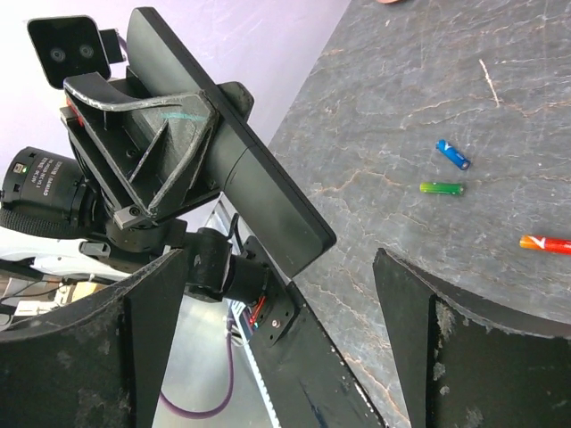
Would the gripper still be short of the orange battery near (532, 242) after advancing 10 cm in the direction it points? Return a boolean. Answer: False
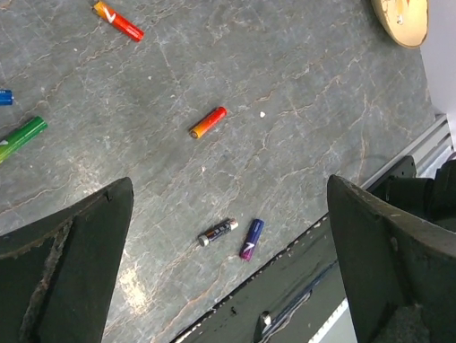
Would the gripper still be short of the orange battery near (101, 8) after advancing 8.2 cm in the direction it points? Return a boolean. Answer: True
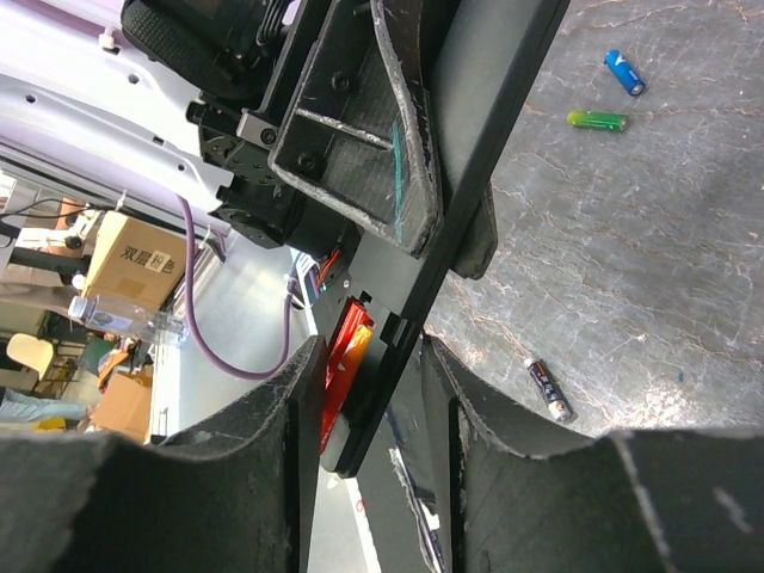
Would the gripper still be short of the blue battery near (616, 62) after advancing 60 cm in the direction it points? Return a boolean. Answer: False
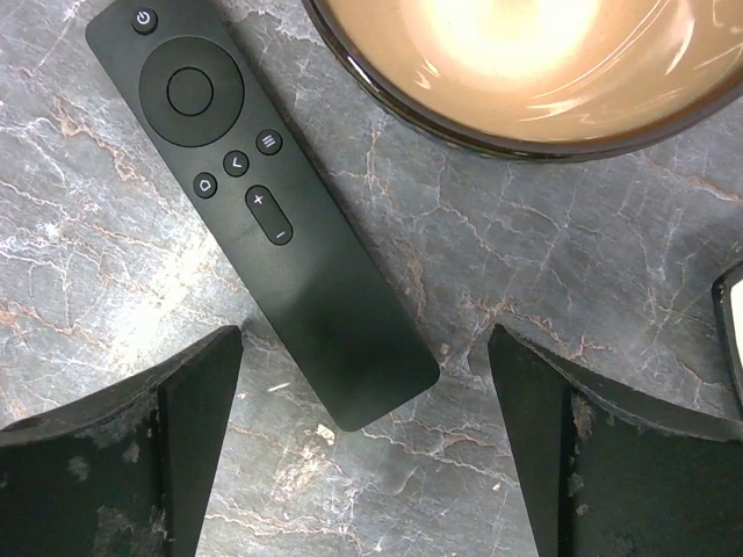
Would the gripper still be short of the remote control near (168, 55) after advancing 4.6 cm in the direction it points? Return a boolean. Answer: True
